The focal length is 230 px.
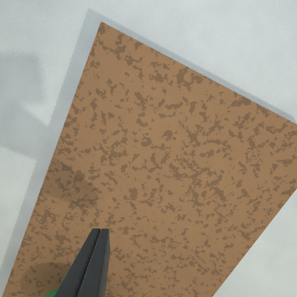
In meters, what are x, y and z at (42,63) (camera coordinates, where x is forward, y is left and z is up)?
(0.120, 0.054, 0.043)

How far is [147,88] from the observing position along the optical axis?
99 mm

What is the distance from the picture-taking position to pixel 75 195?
11.7cm

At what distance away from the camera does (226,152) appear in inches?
4.26

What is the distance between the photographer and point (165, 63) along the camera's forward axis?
0.312 ft

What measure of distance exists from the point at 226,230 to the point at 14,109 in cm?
13.3

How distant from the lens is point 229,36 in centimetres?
11.4

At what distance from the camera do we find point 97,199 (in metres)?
0.117

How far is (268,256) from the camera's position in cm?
16.1

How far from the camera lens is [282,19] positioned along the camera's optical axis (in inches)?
4.39

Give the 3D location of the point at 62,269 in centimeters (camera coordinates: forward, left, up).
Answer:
(13.3, 4.9, -6.9)

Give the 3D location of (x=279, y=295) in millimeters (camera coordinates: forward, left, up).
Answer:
(174, -101, -113)

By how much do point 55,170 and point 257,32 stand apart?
0.396 feet

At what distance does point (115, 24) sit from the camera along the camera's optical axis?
0.113 m
